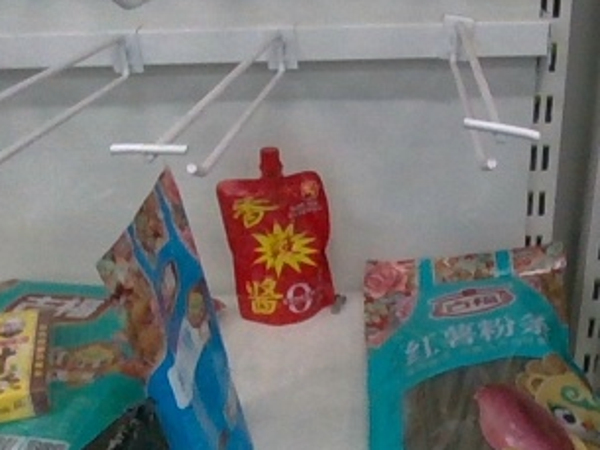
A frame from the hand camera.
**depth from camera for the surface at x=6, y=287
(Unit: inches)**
approximately 30.6 in

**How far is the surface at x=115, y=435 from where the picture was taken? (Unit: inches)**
approximately 3.6 in

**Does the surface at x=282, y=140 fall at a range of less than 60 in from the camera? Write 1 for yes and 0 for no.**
1

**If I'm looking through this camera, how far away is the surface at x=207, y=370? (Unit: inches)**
approximately 22.5 in

